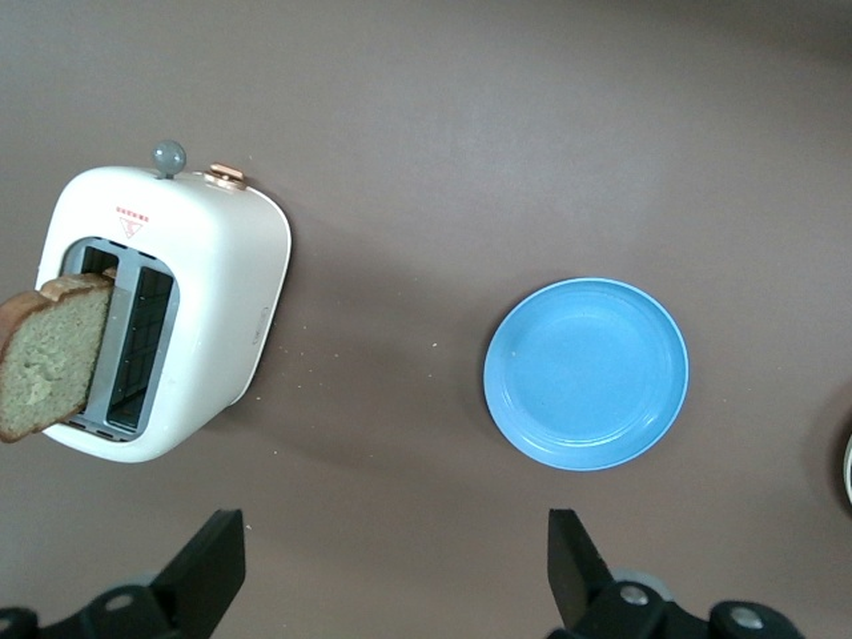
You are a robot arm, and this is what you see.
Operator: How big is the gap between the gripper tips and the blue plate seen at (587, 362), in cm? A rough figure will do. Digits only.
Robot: 40
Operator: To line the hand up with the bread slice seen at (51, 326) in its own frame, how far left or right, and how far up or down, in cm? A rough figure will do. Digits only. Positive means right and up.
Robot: -24, 5
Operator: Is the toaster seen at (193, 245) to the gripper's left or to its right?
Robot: left
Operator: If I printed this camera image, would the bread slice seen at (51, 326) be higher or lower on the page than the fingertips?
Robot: higher
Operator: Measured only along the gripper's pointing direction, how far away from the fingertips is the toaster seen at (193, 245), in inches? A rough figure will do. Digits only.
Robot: 8
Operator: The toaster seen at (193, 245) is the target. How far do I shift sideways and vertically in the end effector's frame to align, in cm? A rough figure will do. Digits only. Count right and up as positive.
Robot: -16, 10
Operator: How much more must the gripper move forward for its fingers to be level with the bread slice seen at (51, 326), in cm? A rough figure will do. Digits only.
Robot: 17
